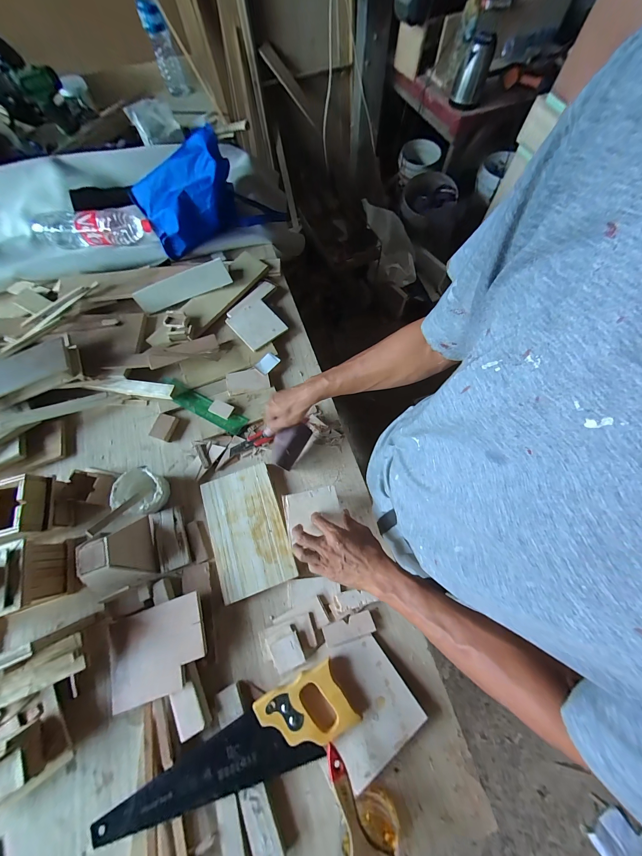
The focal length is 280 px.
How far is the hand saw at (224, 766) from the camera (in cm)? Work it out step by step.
Edges: (91, 841), (344, 695)
Real span ≈ 45.6 cm
Span in pixels = sqrt((344 - 91)^2 + (841 - 695)^2) = 292 px
Depth = focal length * real span / span in pixels = 280 * 45.6 / 292 = 43.7 cm
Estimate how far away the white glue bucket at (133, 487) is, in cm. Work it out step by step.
Edges: (110, 490), (170, 490)
Real span ≈ 12.4 cm
Span in pixels = 170 - 110 = 60 px
Depth = focal length * real span / span in pixels = 280 * 12.4 / 60 = 57.9 cm
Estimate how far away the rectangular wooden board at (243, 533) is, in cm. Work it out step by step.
Edges: (239, 469), (262, 592)
Real span ≈ 24.8 cm
Span in pixels = sqrt((262 - 239)^2 + (592 - 469)^2) = 125 px
Depth = focal length * real span / span in pixels = 280 * 24.8 / 125 = 55.6 cm
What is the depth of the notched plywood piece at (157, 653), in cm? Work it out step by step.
Edges: (195, 593), (114, 715)
Real span ≈ 25.4 cm
Span in pixels = sqrt((195 - 114)^2 + (715 - 593)^2) = 146 px
Depth = focal length * real span / span in pixels = 280 * 25.4 / 146 = 48.7 cm
